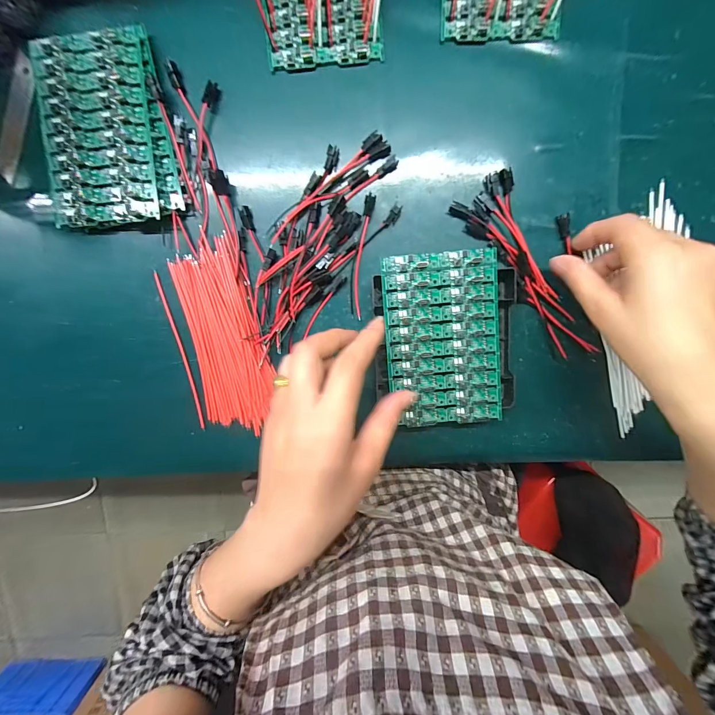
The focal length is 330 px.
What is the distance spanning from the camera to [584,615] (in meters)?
0.20

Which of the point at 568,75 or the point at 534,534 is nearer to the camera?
the point at 568,75

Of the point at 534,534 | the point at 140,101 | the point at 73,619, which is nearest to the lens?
the point at 140,101

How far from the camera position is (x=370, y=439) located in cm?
21.8

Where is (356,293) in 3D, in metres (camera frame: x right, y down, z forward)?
(-0.001, -0.056, 0.285)

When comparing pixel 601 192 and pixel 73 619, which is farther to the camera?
pixel 73 619

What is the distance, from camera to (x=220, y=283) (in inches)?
10.93

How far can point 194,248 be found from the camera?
0.906 ft

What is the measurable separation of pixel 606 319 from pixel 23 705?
1884mm

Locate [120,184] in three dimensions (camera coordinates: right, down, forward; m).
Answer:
(-0.186, -0.136, 0.257)

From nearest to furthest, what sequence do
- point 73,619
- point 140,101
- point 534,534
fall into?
point 140,101
point 534,534
point 73,619

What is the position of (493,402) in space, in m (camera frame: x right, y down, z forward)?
(0.114, 0.037, 0.273)

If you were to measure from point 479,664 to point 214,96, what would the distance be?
42.6 cm

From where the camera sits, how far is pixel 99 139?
254mm

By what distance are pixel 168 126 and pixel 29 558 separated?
5.364ft

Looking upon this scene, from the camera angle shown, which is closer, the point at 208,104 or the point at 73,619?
the point at 208,104

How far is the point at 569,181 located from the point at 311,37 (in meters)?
0.23

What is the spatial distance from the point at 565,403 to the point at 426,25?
13.13 inches

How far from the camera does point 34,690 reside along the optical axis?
3.525ft

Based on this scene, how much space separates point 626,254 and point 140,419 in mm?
680

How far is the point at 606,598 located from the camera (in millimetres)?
214

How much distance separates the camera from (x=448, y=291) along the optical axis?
0.861 feet

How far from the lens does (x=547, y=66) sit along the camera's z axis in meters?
0.26
